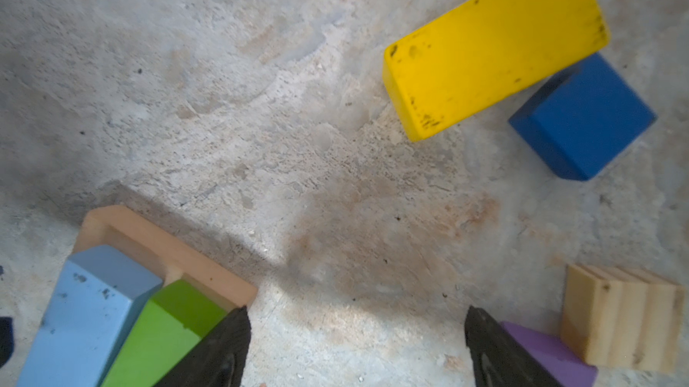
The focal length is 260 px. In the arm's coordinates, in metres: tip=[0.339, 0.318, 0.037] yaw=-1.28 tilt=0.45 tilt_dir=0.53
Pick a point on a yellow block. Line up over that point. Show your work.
Yellow block: pixel (495, 43)
Where the gripper would land: (357, 298)
Gap right in the picture: about 0.043 m
Gap up in the picture: about 0.087 m
Picture right, in the arm's axes = (cos(yaw), sin(yaw)) = (cos(-1.28), sin(-1.28)) = (0.287, -0.958)
Picture up, in the arm's axes = (-sin(yaw), cos(yaw)) = (0.958, 0.287)
Move = gap right * picture right + gap up * picture up = 0.043 * (0.287, -0.958) + 0.087 * (0.958, 0.287) = (0.096, -0.016) m
Goal = tip + move = (0.339, 0.318) + (0.096, -0.016) = (0.435, 0.302) m
Distance to move = sqrt(0.096^2 + (-0.016)^2) = 0.097 m
Lined up to begin with (within 0.02 m)? 0.097 >= 0.02, so no
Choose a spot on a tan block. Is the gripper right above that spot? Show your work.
Tan block: pixel (623, 318)
Where the gripper would land: (357, 298)
Gap right in the picture: about 0.096 m
Gap up in the picture: about 0.004 m
Picture right, in the arm's axes = (cos(yaw), sin(yaw)) = (cos(-1.28), sin(-1.28)) = (0.287, -0.958)
Picture up, in the arm's axes = (-sin(yaw), cos(yaw)) = (0.958, 0.287)
Move = gap right * picture right + gap up * picture up = 0.096 * (0.287, -0.958) + 0.004 * (0.958, 0.287) = (0.031, -0.091) m
Goal = tip + move = (0.339, 0.318) + (0.031, -0.091) = (0.370, 0.227) m
Distance to move = sqrt(0.031^2 + (-0.091)^2) = 0.096 m
Lined up (within 0.02 m)? 0.096 >= 0.02, so no
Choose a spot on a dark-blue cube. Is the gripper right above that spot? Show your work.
Dark-blue cube: pixel (583, 119)
Where the gripper would land: (357, 298)
Gap right in the picture: about 0.077 m
Gap up in the picture: about 0.069 m
Picture right, in the arm's axes = (cos(yaw), sin(yaw)) = (cos(-1.28), sin(-1.28)) = (0.287, -0.958)
Picture up, in the arm's axes = (-sin(yaw), cos(yaw)) = (0.958, 0.287)
Move = gap right * picture right + gap up * picture up = 0.077 * (0.287, -0.958) + 0.069 * (0.958, 0.287) = (0.088, -0.054) m
Goal = tip + move = (0.339, 0.318) + (0.088, -0.054) = (0.427, 0.264) m
Distance to move = sqrt(0.088^2 + (-0.054)^2) = 0.103 m
Lined up (within 0.02 m)? 0.103 >= 0.02, so no
